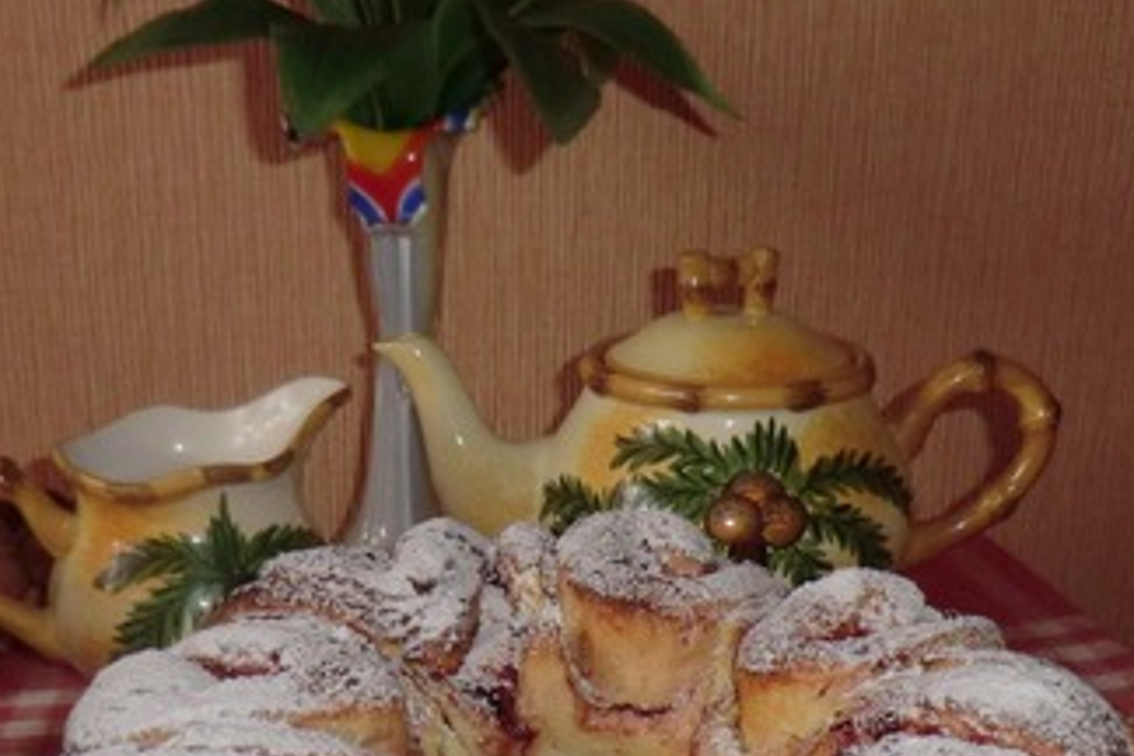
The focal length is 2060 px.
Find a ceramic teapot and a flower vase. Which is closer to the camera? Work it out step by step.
Ceramic teapot: pixel (733, 432), depth ≈ 67.2 cm
Flower vase: pixel (397, 306), depth ≈ 75.1 cm
Depths: 67.2 < 75.1
Closer: ceramic teapot
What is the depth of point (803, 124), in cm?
88.9
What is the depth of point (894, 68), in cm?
88.8
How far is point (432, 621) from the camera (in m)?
0.574
